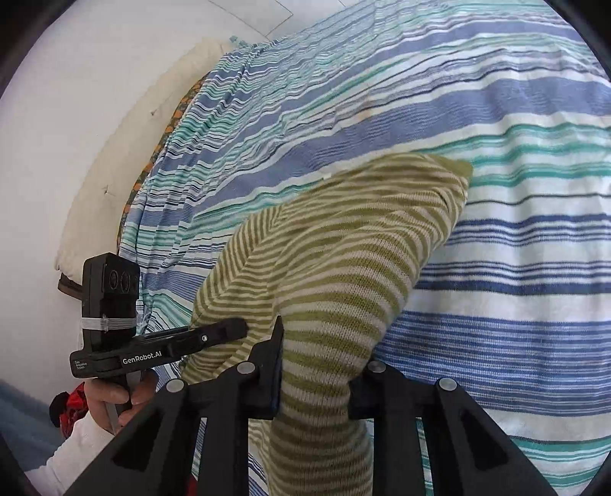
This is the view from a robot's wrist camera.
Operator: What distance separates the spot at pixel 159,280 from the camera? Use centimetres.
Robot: 56.9
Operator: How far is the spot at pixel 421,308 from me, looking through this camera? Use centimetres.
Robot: 12.7
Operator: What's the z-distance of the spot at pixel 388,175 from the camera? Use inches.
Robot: 5.9
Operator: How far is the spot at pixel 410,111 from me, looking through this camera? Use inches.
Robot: 7.2
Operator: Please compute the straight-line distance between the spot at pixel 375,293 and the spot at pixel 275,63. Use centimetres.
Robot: 107.3
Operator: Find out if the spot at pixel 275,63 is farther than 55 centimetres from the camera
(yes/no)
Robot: yes
